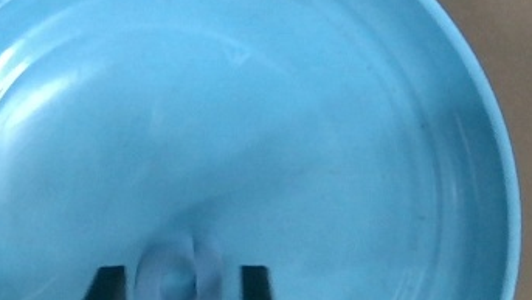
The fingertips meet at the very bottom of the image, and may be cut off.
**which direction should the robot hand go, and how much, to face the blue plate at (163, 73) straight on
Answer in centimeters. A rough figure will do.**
1 cm to the left; 6 cm up.

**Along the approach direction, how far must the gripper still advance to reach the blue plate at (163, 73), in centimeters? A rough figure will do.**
Approx. 2 cm.

